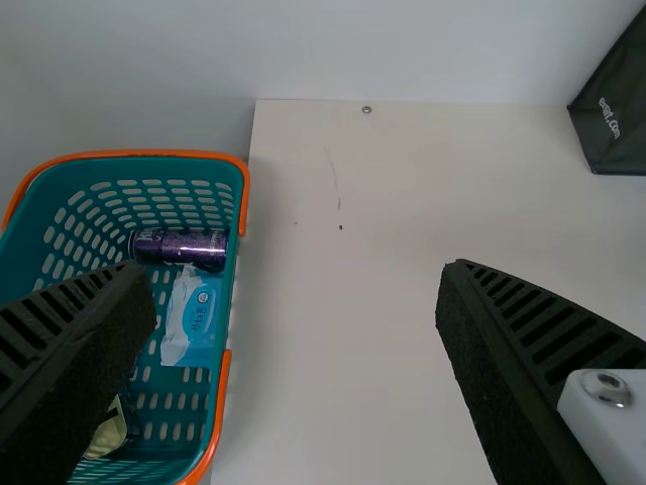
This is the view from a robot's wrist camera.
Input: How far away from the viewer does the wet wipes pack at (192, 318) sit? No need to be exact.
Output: 549 mm
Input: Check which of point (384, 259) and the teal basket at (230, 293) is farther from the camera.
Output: Point (384, 259)
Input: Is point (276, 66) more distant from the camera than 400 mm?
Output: Yes
